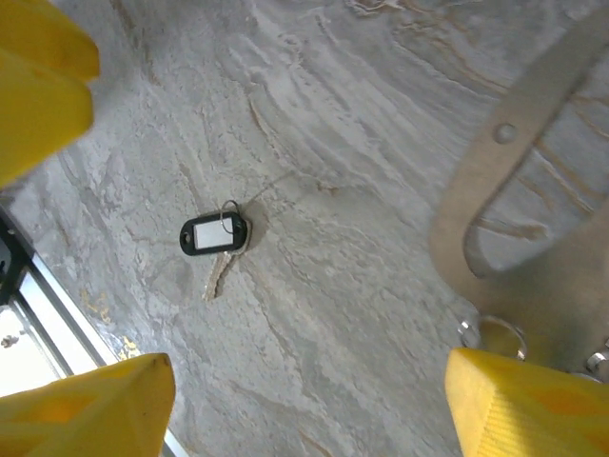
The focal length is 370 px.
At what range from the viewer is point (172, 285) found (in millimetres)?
223

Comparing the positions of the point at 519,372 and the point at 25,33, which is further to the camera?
the point at 25,33

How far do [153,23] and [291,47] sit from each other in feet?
0.379

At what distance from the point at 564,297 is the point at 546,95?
7.6 cm

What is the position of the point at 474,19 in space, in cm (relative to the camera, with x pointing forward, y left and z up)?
(15.4, -7.1, 8.8)

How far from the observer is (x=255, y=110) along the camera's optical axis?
0.203 meters

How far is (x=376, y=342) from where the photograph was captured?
16.5 cm

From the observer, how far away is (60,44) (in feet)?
0.447

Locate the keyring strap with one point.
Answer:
(514, 133)

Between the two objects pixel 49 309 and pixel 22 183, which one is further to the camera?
pixel 22 183

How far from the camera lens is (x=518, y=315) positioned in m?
0.140

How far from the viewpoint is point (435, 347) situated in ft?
0.504

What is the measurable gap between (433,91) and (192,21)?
0.160 metres

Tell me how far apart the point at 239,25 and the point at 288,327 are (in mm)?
171

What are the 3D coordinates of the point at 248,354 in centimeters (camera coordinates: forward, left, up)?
(19.6, 3.0, -6.6)

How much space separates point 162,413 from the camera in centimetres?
8.8

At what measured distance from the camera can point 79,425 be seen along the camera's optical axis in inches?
2.39

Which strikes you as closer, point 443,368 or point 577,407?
point 577,407
